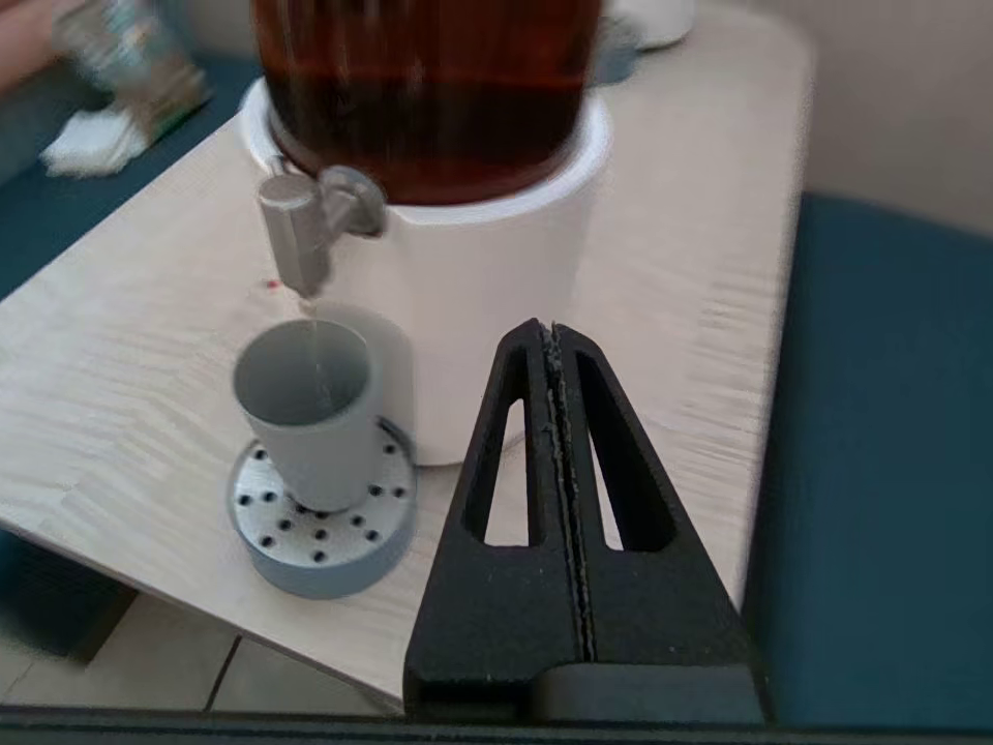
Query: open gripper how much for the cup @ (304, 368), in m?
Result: 0.07 metres or so.
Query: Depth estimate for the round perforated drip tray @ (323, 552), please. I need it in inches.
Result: I'd estimate 16 inches.
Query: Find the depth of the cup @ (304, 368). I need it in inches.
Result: 15 inches or so.
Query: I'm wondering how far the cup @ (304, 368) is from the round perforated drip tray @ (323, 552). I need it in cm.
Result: Best guess: 11 centimetres.
